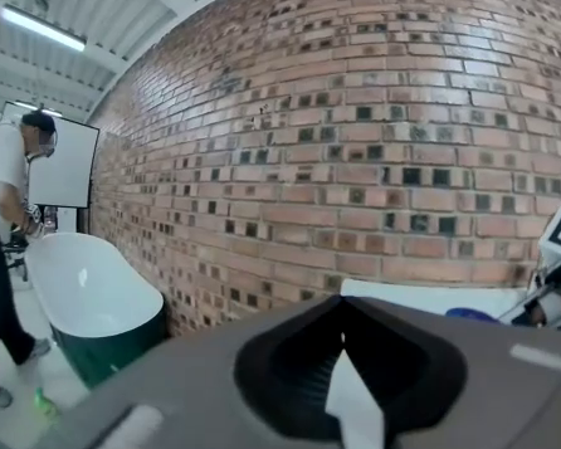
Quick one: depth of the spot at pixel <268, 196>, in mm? 586 mm
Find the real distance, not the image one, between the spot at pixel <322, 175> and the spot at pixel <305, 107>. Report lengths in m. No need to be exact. 0.23 m
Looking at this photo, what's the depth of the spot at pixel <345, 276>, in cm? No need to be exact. 48 cm
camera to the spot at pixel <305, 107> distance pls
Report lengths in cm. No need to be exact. 51 cm
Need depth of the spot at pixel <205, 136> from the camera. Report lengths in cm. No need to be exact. 73 cm
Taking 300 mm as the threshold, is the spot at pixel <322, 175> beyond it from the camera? yes
